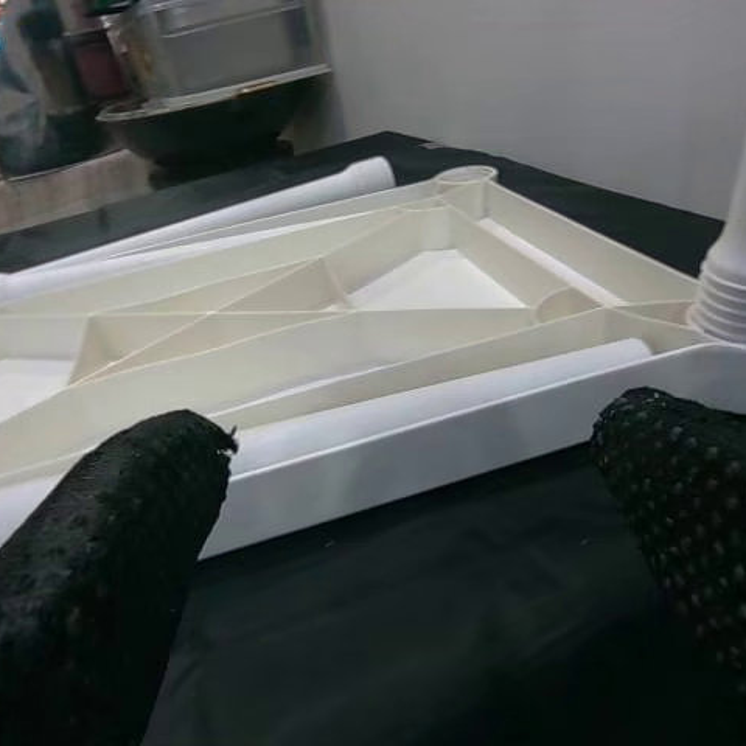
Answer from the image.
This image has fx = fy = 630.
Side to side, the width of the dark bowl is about 9 cm.
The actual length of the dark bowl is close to 26 cm.
